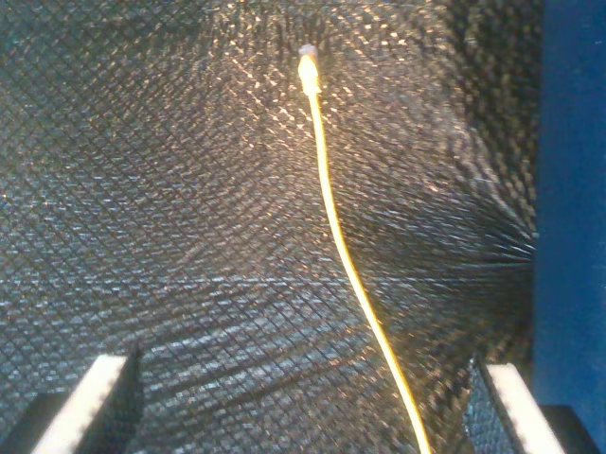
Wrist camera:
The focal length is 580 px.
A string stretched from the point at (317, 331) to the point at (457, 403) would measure 4.2 in.
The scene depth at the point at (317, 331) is 16.1 in.
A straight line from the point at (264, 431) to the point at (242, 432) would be 0.6 in long.
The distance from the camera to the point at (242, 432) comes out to 15.5 in.
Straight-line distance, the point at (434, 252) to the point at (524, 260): 2.6 in.
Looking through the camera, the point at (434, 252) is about 16.6 in away.
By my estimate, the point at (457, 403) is 15.7 in from the camera.
